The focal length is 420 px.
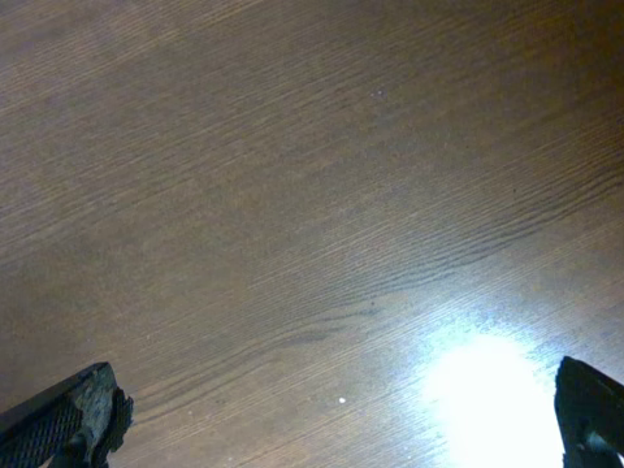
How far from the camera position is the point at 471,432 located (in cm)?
39.1

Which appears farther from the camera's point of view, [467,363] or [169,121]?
[467,363]

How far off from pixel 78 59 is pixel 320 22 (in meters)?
0.194

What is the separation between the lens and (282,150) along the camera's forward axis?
1.155 feet

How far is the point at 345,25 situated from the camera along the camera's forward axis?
13.72 inches

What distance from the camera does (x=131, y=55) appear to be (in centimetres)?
33.6

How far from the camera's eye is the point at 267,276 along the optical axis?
36.0 cm

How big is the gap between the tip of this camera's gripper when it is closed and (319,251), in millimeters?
268

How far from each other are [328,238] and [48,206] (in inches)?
8.93

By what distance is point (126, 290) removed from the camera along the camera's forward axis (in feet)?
1.148

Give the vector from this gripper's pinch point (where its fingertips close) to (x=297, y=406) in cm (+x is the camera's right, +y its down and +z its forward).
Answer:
(-1.5, 11.7, 27.7)

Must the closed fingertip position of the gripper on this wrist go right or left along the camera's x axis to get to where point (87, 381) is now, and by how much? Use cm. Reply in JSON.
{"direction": "left", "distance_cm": 4.7}

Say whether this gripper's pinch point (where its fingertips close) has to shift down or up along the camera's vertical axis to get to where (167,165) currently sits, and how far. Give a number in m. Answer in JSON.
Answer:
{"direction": "up", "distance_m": 0.090}

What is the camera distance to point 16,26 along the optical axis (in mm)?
326

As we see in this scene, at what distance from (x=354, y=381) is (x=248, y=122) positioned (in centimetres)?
24.2

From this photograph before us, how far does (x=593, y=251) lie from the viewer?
15.22 inches

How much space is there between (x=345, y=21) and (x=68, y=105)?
0.764 feet

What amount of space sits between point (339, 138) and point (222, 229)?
12.4 centimetres

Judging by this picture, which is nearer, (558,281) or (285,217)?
(285,217)

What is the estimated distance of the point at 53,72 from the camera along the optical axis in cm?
33.1

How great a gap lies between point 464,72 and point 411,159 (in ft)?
0.292

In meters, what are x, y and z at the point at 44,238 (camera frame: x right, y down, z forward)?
(-0.214, 0.004, 0.341)

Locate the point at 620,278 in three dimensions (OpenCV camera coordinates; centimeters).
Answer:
(29.4, 4.3, 39.2)

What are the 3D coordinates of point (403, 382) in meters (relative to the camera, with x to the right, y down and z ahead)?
(0.083, 0.135, 0.380)
